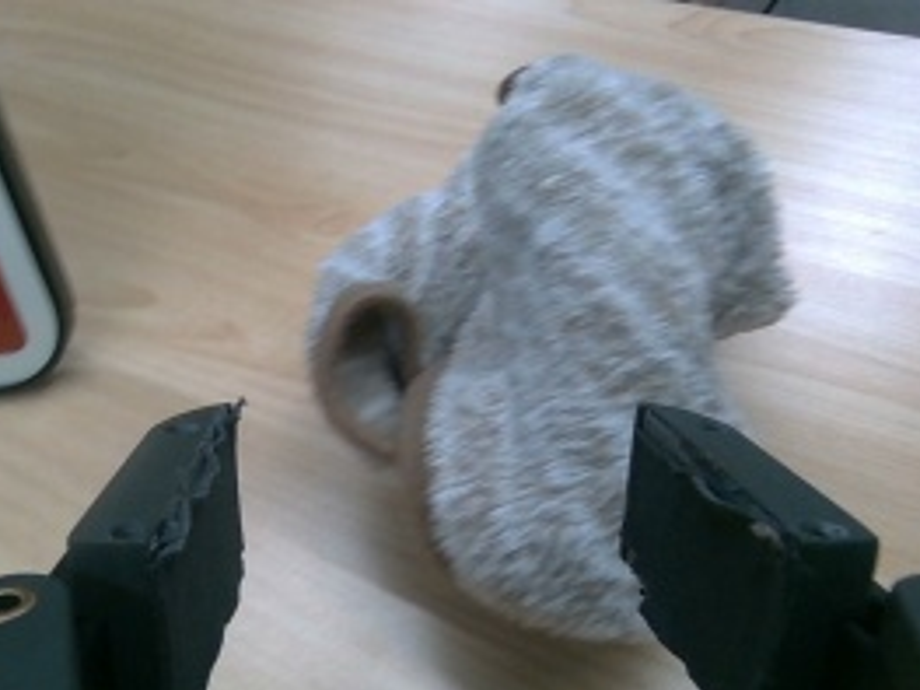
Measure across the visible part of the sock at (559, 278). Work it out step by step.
Real span ≈ 10.5 cm
Edges: (442, 552), (645, 79)
Span in pixels = sqrt((645 - 442)^2 + (552 - 79)^2) = 515 px
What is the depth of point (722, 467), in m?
0.082
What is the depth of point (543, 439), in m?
0.139
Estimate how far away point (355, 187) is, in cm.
28.5
